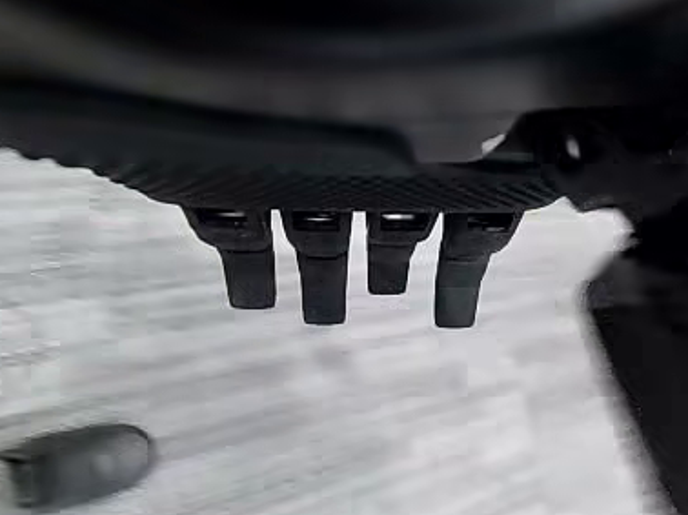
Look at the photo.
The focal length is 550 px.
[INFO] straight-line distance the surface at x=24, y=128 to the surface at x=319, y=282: 100 mm
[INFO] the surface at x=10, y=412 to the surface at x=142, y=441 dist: 130 mm
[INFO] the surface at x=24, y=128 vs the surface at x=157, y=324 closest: The surface at x=24, y=128
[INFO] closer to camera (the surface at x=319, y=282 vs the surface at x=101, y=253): The surface at x=319, y=282
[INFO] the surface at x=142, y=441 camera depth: 583 mm
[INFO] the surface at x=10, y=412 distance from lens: 585 mm
